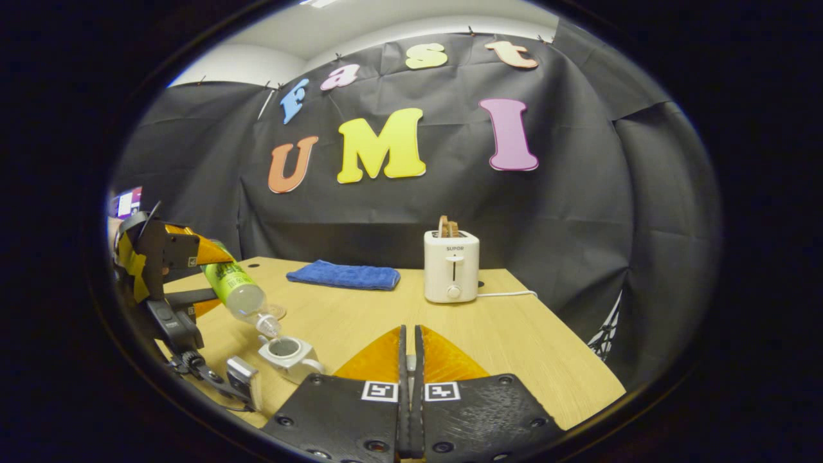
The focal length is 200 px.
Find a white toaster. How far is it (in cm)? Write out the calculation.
Position in the image: (452, 253)
Edge pixels: (424, 266), (478, 266)
Apparent size = 478 - 424 = 54 px
Real size: about 11.8 cm
Distance from the camera = focal length * real size / apparent size = 200 * 11.8 / 54 = 43.7 cm
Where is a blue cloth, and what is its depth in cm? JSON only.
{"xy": [358, 277], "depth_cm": 56.0}
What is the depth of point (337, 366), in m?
0.216
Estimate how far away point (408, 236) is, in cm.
66.3
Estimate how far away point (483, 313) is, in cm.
37.9
